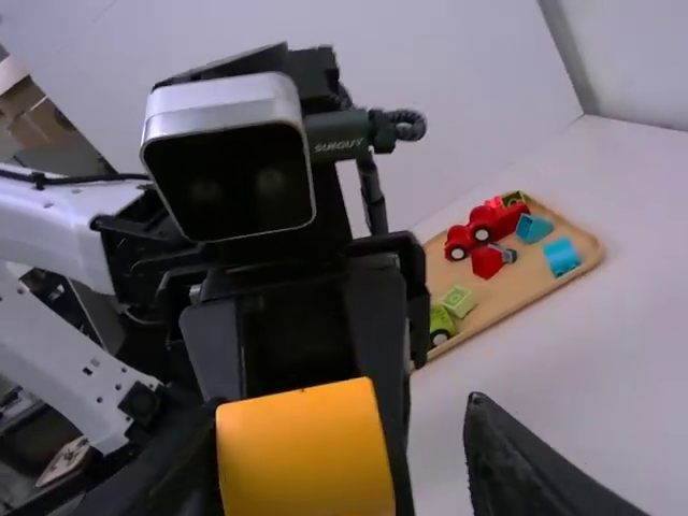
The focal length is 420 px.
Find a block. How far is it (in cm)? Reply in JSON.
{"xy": [307, 452], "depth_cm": 7.8}
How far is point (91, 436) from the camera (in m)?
0.37
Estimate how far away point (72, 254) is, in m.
0.25
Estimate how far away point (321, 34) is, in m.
0.69
